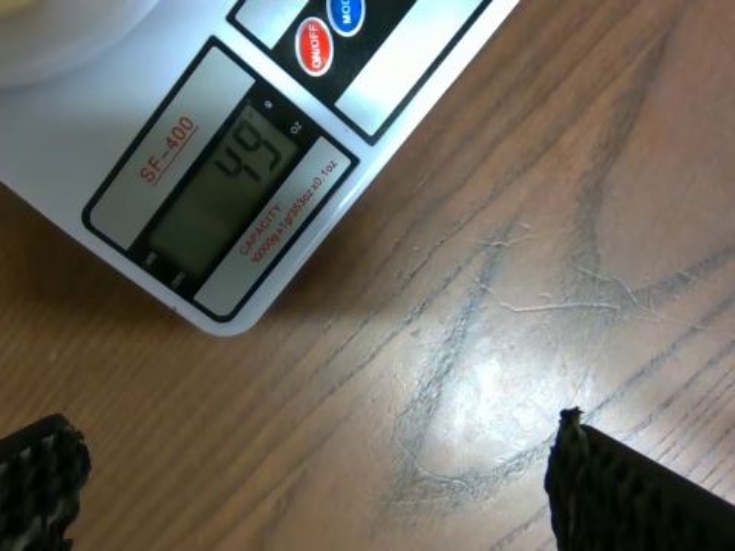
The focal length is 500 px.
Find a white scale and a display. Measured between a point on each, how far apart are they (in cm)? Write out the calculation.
White scale: at (198, 150), depth ~ 14.8 cm
Display: at (215, 207), depth ~ 15.3 cm
Difference across the image ~ 1.7 cm
Depth difference = 15.3 - 14.8 = 0.5 cm
Straight-line distance = sqrt(difference across the image**2 + depth difference**2) = sqrt(1.7**2 + 0.5**2) = 1.8 cm
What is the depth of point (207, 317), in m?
0.160
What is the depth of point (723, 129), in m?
0.165
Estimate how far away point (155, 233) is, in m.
0.153
